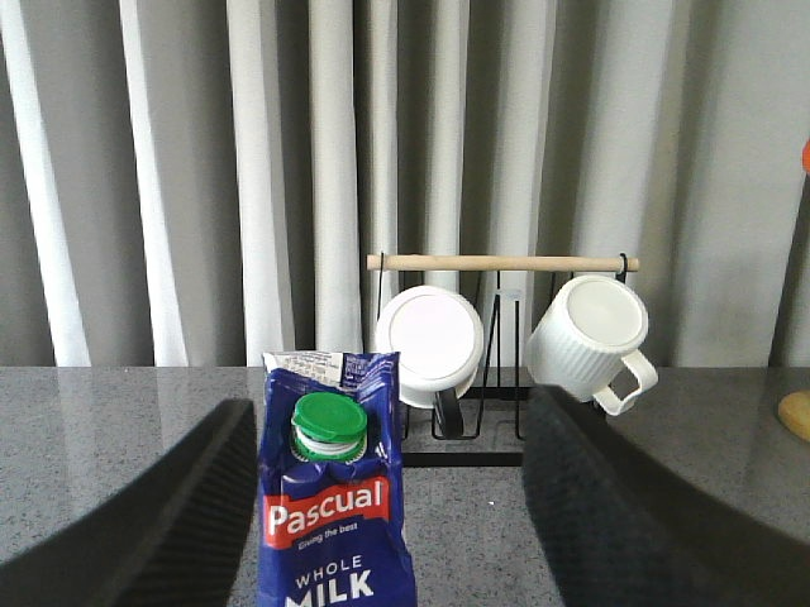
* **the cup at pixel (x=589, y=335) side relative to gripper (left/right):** right
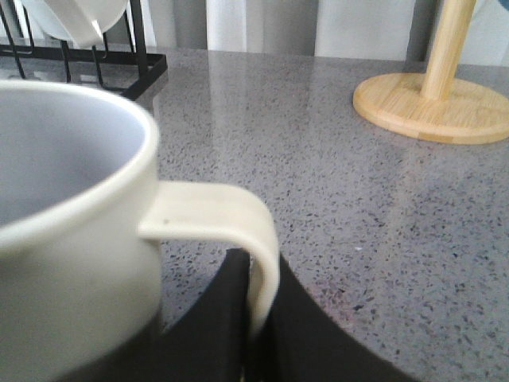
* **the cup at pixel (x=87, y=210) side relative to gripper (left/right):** left
